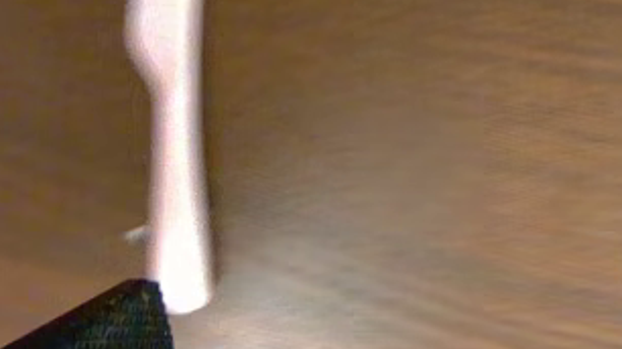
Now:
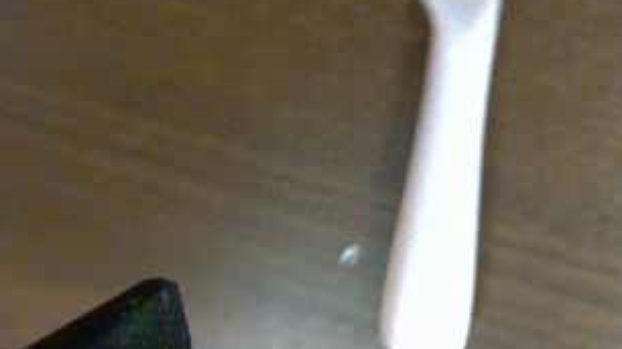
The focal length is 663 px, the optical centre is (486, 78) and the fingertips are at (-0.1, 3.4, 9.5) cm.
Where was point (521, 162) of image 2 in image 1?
[231, 175]
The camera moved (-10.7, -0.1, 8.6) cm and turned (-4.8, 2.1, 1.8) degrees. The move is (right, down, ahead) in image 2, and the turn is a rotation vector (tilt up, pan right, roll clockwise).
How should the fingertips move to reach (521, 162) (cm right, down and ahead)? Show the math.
Same point in image 1: (231, 175)
Lens distortion: small
Without the rotation = (231, 175) rotated by (4.8, -2.1, -1.8) degrees = (208, 128)
Disparity in x = 208 - 521 = -313 px
Pixels from centre = 208 - 486 = -278 px
Depth = (focal length × move right - pixels from centre × move ahead) / disparity = (663 × (-10.7) - (-278) × 8.6) / (-313) = (-7094.1 - (-2390.8)) / (-313) = -4703.3 / (-313) = 15.0 cm
Right of the camera = (x - centre x) × depth / focal length = (521 - 486) × 15.0 / 663 = 0.8 cm
Down from the camera = (y - centre y) × depth / focal length = (162 - 78) × 15.0 / 663 = 1.9 cm
Offset = (right, down, depth) - fingertips = (0.8, 1.9, 15.0) - (-0.1, 3.4, 9.5) = (0.9, -1.5, 5.5) cm
If I closed now, would that point be between the fingertips? no
